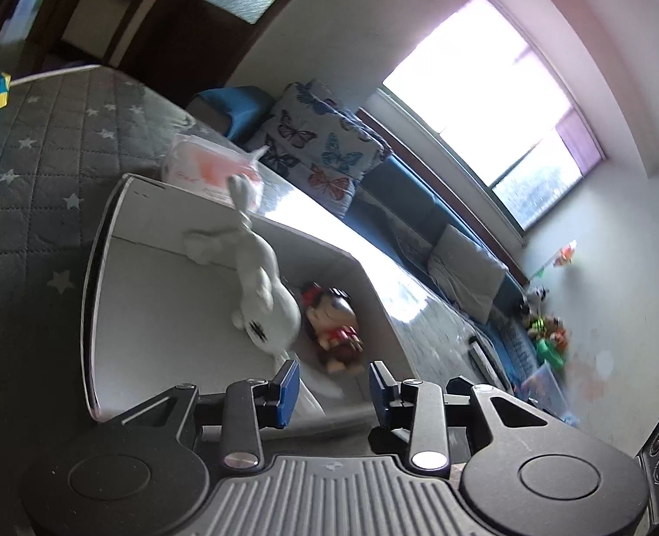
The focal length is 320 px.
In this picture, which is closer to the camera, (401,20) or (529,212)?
(401,20)

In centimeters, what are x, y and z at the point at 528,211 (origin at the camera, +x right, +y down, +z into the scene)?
(199.5, -59.8, 281.0)

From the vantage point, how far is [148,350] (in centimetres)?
20.3

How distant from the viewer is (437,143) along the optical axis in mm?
2378

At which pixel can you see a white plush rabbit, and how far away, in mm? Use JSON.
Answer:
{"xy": [264, 289], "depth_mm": 250}

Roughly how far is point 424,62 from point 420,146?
73.6 centimetres

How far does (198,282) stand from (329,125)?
4.729ft

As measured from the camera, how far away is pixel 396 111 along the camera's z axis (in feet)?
7.360

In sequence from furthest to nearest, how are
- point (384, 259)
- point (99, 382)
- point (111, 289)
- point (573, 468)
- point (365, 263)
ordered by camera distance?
point (384, 259)
point (365, 263)
point (111, 289)
point (99, 382)
point (573, 468)

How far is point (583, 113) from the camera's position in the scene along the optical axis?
6.890 feet

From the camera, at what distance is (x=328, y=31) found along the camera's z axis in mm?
1544

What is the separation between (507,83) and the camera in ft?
7.122

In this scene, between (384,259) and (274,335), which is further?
(384,259)

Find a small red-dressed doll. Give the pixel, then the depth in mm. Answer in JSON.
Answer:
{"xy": [333, 328], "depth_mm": 311}

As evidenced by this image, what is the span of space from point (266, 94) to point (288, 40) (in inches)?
15.79

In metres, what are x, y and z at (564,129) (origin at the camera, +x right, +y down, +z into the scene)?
(2.185, -1.356, 2.263)

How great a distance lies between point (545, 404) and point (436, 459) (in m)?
2.084

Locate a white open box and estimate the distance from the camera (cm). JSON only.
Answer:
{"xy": [129, 289], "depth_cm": 22.3}

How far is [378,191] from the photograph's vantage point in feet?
6.167

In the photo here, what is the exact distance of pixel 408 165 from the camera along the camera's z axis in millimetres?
2132

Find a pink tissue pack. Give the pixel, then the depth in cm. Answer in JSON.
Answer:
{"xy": [212, 167], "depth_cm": 33.3}
